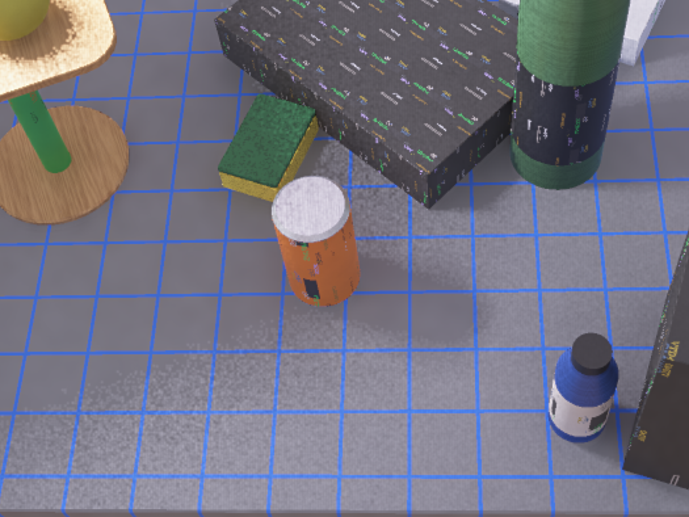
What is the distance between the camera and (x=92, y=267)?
3.550 ft

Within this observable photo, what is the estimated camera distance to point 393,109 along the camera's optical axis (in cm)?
107.4

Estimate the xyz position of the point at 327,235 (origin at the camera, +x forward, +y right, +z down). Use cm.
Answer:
(93.6, -1.4, -1.9)

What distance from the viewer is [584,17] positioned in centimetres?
87.9

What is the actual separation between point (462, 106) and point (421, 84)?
47 mm

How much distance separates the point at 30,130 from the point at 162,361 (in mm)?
254

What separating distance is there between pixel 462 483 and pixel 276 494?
156 millimetres

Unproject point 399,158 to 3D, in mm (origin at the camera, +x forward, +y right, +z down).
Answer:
(1050, 51, -92)

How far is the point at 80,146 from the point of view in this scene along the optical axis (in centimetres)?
114.6

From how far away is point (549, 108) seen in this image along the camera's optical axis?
0.98m

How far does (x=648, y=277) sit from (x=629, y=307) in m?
0.04

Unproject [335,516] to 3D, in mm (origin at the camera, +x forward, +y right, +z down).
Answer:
(949, -8, 215)

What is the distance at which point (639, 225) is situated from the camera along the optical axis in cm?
105.3

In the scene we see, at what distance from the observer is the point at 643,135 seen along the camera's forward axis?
3.620 ft

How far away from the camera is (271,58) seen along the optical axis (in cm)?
111.8

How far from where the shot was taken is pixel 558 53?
916mm

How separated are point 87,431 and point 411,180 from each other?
371 millimetres

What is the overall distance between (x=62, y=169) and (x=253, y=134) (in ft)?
0.65
